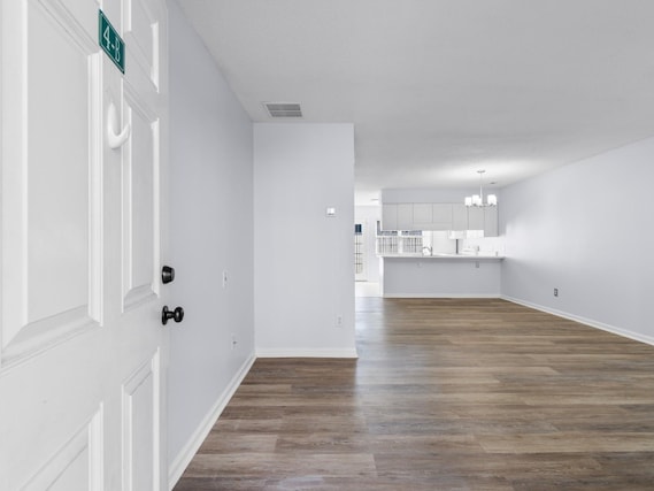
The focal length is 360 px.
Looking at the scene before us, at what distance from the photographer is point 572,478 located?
1.83 m

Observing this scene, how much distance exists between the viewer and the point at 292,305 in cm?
378

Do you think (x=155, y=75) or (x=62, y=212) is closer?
(x=62, y=212)

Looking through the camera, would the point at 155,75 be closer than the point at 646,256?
Yes

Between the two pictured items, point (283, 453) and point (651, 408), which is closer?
point (283, 453)

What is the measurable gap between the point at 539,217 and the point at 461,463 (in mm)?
5743

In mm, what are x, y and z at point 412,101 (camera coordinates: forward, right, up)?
(3241, 773, 1302)

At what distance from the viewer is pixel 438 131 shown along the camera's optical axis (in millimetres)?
4126

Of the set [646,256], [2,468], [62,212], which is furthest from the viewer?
[646,256]

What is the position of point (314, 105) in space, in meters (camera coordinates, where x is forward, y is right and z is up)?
(3.28, -0.11, 1.28)

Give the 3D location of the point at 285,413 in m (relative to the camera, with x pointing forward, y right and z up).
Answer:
(2.54, -0.29, -1.19)

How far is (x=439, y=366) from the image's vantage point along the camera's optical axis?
3524 mm

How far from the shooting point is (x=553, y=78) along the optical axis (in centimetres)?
278

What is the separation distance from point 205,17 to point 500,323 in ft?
17.4

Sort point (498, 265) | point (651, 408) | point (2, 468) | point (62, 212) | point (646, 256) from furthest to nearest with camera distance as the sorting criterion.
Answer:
point (498, 265)
point (646, 256)
point (651, 408)
point (62, 212)
point (2, 468)

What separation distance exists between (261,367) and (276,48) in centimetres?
272

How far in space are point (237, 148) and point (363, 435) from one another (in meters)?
2.42

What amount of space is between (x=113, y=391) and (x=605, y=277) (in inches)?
235

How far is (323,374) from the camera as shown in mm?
3286

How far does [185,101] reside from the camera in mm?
1994

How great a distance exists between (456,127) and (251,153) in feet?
7.43

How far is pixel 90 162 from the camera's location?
2.40 ft

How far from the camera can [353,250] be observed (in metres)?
3.86
